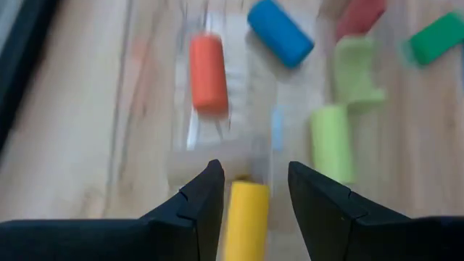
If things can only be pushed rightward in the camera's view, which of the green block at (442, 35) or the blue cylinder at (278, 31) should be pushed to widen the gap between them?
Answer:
the green block
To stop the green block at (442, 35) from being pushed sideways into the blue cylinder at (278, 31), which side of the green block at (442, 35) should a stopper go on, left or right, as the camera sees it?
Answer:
left
